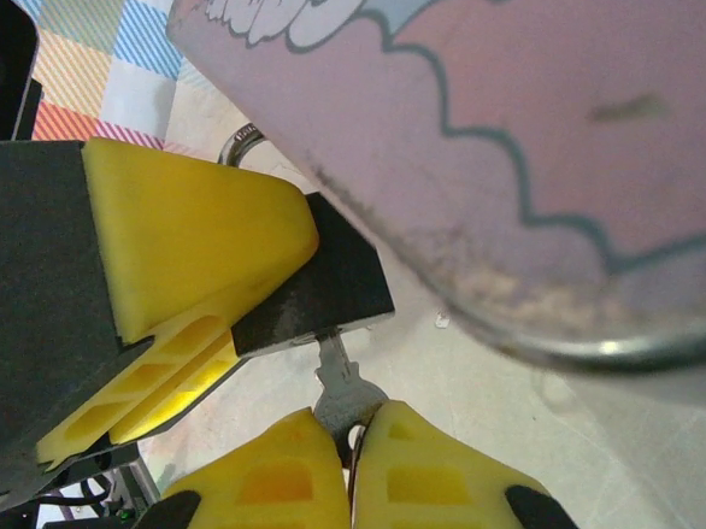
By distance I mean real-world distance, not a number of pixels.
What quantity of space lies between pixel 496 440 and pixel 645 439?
38 mm

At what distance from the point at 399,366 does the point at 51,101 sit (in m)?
0.605

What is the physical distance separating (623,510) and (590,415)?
19 mm

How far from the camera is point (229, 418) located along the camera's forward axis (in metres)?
0.271

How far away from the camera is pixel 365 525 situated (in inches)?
2.25

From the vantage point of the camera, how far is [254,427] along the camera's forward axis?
0.243 m

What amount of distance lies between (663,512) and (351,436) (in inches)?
2.54

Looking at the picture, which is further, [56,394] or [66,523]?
[66,523]

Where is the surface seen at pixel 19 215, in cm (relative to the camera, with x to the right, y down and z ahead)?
(-3.8, -0.6, 5.3)

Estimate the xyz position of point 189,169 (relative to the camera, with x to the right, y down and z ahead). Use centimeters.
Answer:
(-2.4, -1.4, 6.8)

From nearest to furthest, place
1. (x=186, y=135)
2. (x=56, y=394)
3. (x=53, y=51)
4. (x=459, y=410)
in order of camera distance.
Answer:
(x=56, y=394) → (x=459, y=410) → (x=186, y=135) → (x=53, y=51)

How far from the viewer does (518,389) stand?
123mm

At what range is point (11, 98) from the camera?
0.117m

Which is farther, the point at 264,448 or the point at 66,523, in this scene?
the point at 66,523

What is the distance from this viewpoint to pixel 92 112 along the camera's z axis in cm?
58.9

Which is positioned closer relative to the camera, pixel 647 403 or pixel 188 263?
pixel 188 263

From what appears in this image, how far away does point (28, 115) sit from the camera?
5.28 inches

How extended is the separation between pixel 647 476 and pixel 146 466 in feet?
1.275

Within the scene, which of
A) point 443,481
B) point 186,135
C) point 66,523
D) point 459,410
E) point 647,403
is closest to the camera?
point 443,481

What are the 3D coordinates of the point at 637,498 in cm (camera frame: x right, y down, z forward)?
(5.8, 4.8, 9.6)

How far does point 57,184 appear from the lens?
2.18 inches

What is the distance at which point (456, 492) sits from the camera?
0.070 m
